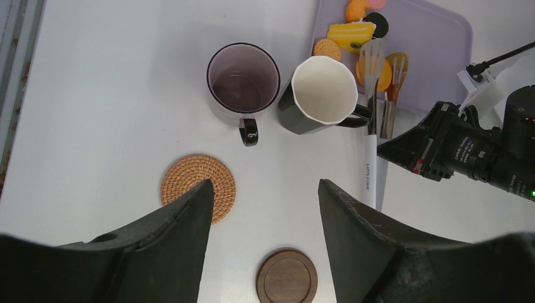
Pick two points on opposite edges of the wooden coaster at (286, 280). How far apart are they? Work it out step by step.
True span ≈ 8.7 cm
Edges: (257, 276), (317, 276)
Span in pixels = 317 - 257 = 60 px
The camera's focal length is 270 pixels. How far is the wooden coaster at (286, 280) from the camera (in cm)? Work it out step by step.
Depth = focal length · true span / span in pixels = 270 · 8.7 / 60 = 39.1 cm
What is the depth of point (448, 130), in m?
0.329
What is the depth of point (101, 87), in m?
0.369
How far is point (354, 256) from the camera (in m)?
0.088
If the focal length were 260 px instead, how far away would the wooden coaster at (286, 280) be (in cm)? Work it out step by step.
Depth = focal length · true span / span in pixels = 260 · 8.7 / 60 = 37.7 cm
